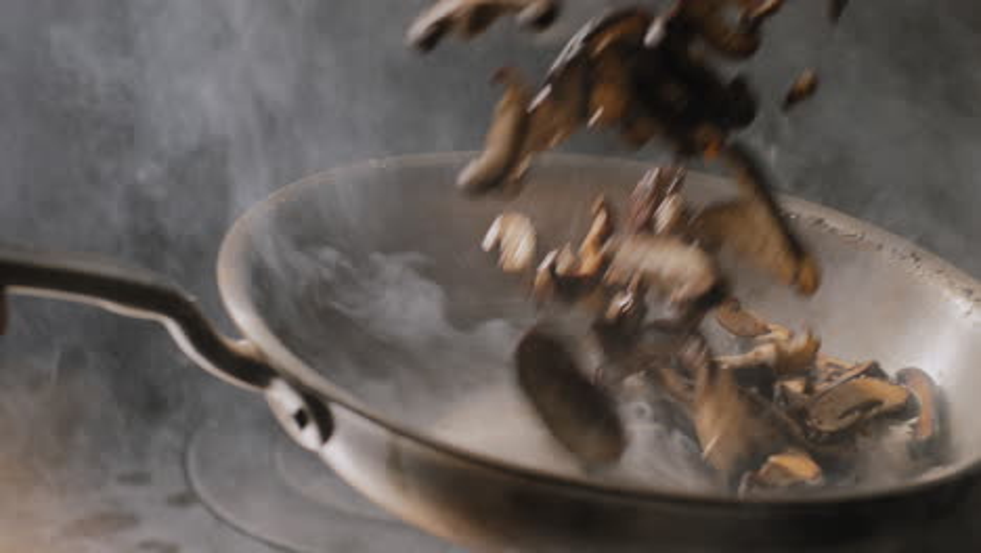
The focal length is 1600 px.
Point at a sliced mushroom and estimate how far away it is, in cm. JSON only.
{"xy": [757, 227], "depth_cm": 53.9}
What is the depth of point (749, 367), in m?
0.59
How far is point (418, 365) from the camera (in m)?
0.59
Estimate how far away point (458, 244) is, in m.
0.62
